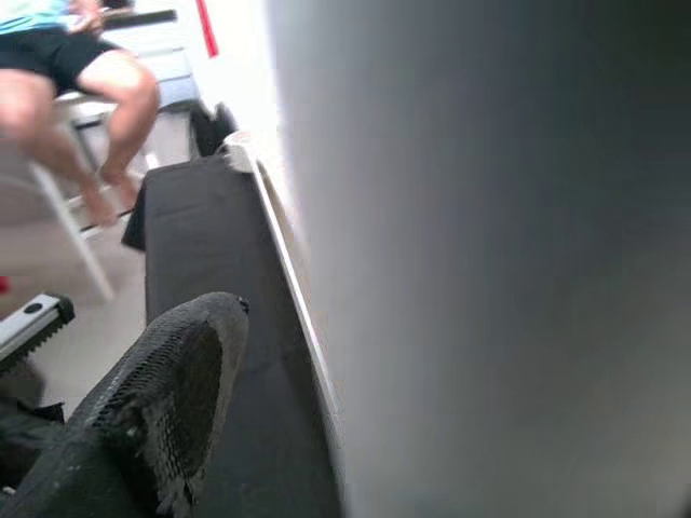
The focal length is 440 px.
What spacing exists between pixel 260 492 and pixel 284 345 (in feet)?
0.293

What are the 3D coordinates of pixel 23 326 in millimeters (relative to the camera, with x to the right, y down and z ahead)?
(-128, 28, 171)

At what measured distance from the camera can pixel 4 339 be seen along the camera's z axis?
6.54 inches

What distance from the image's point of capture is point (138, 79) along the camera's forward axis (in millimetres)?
1077

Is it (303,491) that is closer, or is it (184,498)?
(184,498)

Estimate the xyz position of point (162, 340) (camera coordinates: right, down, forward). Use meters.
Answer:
(-0.030, 0.014, 0.071)

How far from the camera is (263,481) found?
0.218 metres

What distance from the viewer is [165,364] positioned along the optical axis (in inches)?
2.65

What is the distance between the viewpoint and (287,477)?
21.9cm

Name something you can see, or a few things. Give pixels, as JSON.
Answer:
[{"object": "stool", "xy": [66, 226]}]

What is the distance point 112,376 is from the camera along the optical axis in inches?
2.53

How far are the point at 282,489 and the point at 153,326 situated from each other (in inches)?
6.82

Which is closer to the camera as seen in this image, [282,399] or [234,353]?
[234,353]

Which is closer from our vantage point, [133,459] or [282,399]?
[133,459]

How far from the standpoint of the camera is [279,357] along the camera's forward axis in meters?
0.276

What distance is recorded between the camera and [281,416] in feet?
0.811

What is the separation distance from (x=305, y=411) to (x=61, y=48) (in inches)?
45.58
